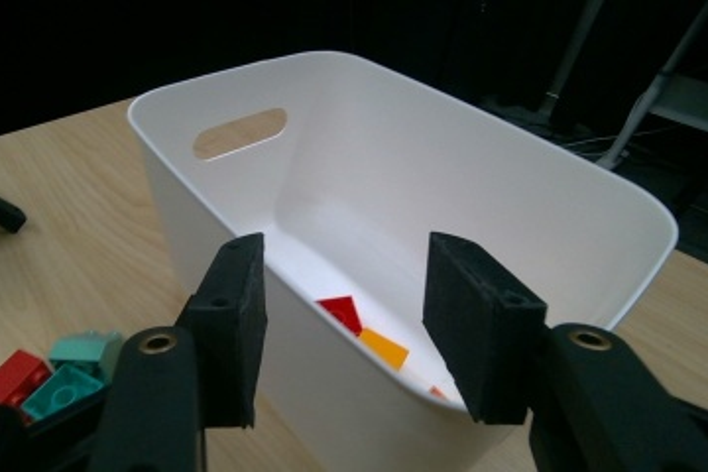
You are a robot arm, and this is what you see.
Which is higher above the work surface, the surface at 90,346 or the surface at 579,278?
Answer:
surface at 579,278
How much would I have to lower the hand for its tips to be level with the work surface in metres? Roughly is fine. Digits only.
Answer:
0.19
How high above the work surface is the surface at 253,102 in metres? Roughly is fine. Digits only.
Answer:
0.12
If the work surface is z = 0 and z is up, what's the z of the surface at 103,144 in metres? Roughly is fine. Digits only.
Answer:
0.00
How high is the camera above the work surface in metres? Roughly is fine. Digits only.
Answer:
0.27
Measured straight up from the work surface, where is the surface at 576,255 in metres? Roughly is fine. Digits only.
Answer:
0.10
